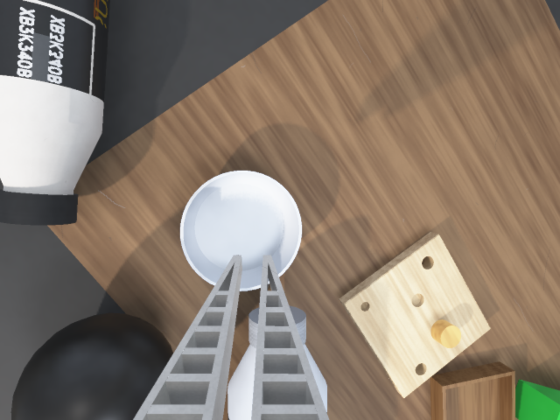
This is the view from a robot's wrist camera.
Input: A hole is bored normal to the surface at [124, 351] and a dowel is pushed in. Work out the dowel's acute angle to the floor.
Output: 28 degrees
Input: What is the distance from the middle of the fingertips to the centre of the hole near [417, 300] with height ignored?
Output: 4.6 inches
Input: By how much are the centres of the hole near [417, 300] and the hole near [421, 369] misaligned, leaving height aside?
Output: 1.8 inches
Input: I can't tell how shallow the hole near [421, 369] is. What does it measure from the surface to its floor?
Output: 0.3 inches
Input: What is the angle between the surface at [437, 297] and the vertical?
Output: 90 degrees
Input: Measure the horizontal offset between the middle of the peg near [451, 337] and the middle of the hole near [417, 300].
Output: 1.1 inches
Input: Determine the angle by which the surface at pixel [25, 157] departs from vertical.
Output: 69 degrees
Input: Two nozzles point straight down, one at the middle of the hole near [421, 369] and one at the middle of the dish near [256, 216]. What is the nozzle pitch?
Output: 5.8 inches
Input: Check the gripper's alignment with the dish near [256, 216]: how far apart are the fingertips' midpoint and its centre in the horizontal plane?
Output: 0.3 inches
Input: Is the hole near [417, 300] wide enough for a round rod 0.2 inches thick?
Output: Yes
